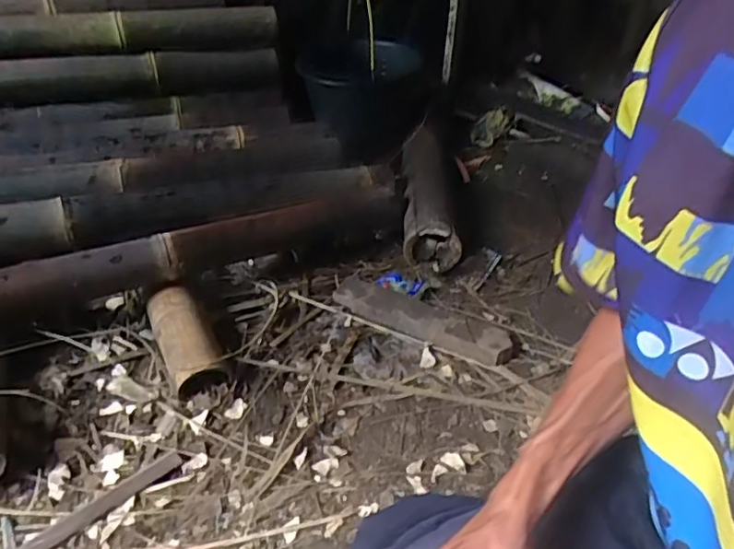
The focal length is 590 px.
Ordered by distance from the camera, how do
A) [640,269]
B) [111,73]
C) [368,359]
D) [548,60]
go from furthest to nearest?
[548,60]
[111,73]
[368,359]
[640,269]

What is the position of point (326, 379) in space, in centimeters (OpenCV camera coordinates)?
(-5.8, 15.2, 85.1)

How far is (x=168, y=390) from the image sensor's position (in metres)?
0.81

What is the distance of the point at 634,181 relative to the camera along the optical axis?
0.851 ft

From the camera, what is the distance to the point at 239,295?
97.6cm

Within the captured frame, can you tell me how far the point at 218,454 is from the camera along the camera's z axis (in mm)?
745

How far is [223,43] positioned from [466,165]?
57.6cm

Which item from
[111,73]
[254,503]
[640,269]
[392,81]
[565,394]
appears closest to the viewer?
[640,269]

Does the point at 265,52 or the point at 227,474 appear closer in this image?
the point at 227,474

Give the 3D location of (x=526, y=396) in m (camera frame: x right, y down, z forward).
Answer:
(0.227, 0.174, 0.840)

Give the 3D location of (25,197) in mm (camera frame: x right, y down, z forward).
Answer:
(-528, -119, 912)

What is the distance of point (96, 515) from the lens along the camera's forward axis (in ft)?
2.21

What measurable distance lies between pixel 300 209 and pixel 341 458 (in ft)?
1.37

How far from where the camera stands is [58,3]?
1079 mm

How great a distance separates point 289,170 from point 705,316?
2.880 ft

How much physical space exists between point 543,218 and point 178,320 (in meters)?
0.73

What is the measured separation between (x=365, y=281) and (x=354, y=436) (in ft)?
1.00

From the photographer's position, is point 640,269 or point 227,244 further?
point 227,244

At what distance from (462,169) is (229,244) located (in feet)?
2.05

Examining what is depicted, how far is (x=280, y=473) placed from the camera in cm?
73.8

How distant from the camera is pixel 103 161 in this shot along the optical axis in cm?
98.6

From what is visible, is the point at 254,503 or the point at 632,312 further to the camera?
the point at 254,503

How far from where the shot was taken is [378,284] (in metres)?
1.02
